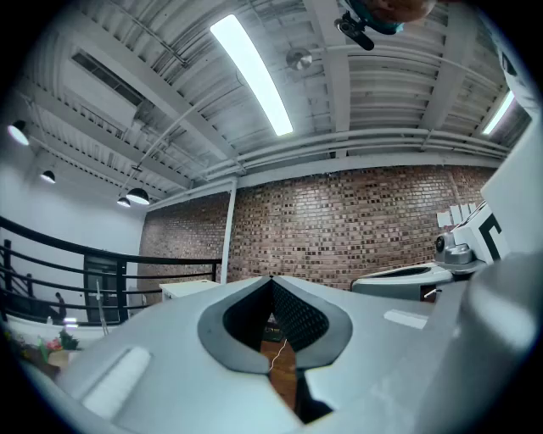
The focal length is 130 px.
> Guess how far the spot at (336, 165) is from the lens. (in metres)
Roughly 1.87 metres from the viewpoint.
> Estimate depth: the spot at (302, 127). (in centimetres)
177 centimetres from the camera.
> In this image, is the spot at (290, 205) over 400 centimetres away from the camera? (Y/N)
N
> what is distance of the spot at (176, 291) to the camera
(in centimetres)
Estimated at 88 centimetres.
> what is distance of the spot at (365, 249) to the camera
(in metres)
The depth is 1.42 metres.
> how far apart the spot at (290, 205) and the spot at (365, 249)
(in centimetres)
Close to 124 centimetres.
